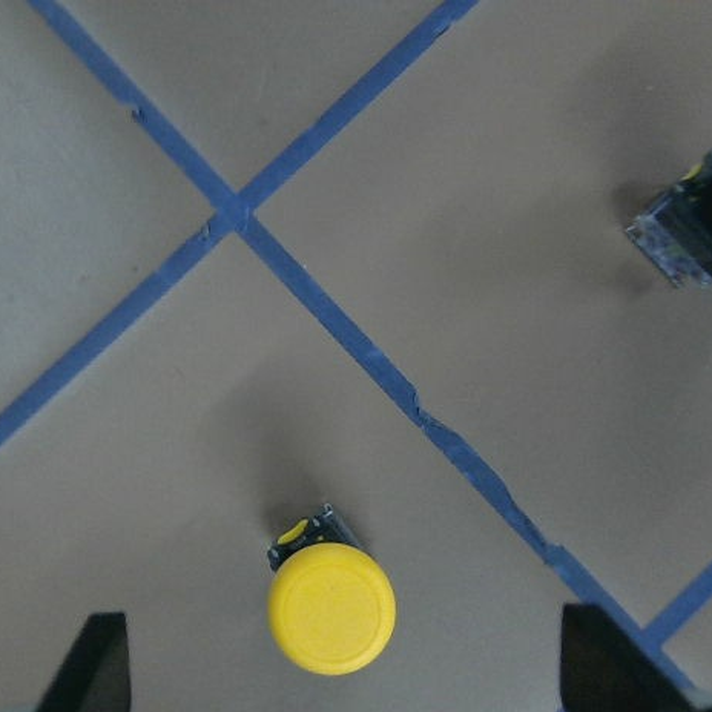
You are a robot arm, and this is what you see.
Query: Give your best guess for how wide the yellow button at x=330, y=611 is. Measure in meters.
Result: ~0.042 m
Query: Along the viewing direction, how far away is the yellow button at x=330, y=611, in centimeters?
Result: ~23.8 cm
